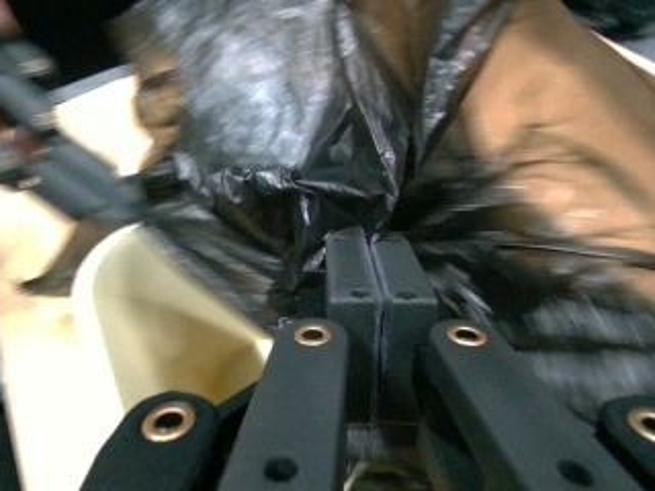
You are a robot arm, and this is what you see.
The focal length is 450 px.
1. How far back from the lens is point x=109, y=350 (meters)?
0.15 meters.
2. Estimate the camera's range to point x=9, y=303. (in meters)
0.32 meters.
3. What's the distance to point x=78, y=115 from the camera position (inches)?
17 inches.
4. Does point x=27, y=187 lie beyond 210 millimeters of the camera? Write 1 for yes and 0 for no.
0
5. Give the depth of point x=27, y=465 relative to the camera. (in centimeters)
26 centimeters.
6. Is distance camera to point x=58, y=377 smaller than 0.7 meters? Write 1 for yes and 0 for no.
1
